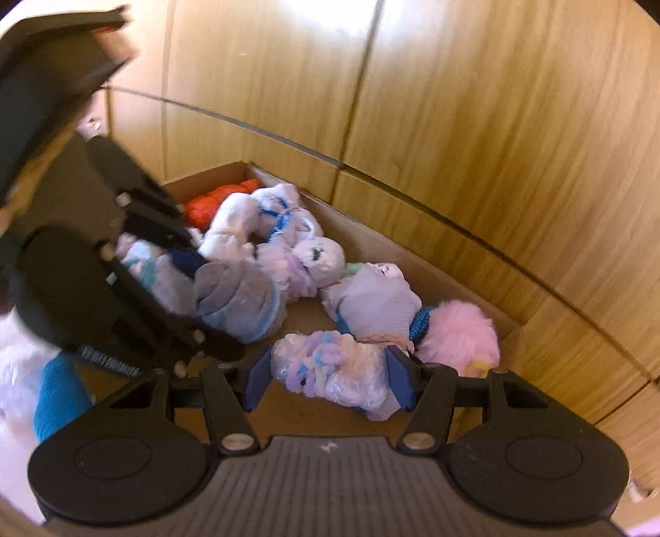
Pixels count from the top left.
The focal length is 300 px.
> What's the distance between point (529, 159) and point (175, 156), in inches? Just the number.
16.4
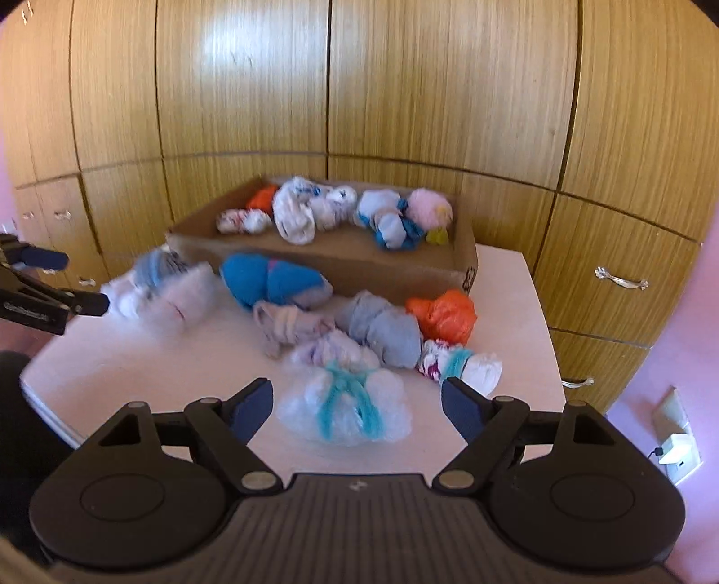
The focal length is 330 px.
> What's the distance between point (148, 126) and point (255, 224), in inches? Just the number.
13.0
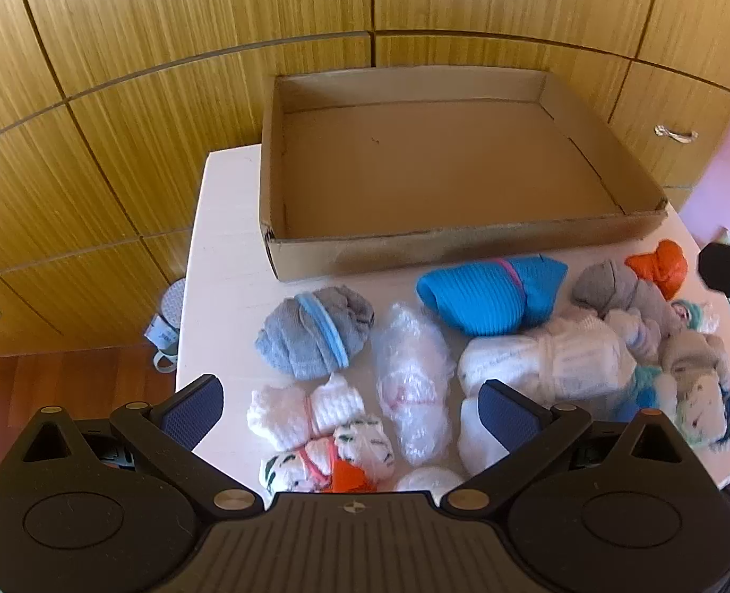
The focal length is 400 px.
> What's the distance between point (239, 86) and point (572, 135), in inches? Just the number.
13.6
